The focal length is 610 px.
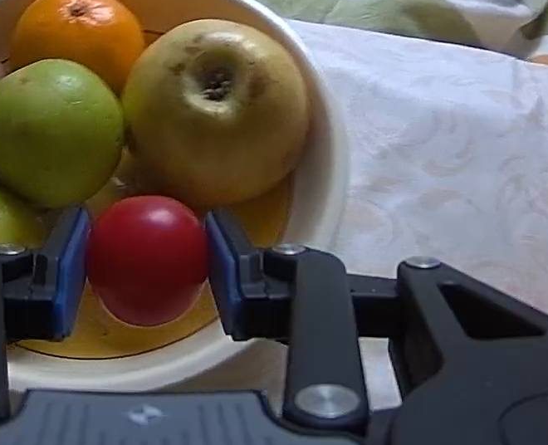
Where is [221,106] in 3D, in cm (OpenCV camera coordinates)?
(-1.8, -3.9, 20.5)

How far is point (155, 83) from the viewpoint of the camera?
205mm

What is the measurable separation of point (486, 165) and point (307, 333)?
214 mm

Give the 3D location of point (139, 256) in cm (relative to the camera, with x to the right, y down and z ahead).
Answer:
(-2.8, 0.7, 12.7)

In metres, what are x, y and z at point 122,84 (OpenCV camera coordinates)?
(-0.059, -0.054, 0.234)

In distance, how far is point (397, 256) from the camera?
25.0cm

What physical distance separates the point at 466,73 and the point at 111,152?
0.618ft

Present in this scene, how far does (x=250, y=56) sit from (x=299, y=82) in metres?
0.023

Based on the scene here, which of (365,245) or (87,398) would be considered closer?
(87,398)

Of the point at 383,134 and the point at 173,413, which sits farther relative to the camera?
the point at 383,134

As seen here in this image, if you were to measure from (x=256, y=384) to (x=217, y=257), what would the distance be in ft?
0.360

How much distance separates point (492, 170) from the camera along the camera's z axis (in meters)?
0.271

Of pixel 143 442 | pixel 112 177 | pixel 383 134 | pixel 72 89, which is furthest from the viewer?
pixel 383 134

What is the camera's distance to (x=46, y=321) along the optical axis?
0.095 metres

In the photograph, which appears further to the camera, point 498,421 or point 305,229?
point 305,229

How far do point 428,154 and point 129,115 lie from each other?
5.31 inches

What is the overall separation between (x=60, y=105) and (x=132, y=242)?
8.9cm

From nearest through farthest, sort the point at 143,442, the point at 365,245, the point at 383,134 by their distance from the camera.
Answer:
1. the point at 143,442
2. the point at 365,245
3. the point at 383,134

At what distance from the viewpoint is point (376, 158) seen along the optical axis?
26.9cm

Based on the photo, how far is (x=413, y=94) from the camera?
0.286 metres

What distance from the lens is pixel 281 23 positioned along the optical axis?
255mm

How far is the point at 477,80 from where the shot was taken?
0.298m

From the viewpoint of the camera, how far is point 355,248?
25.1 cm
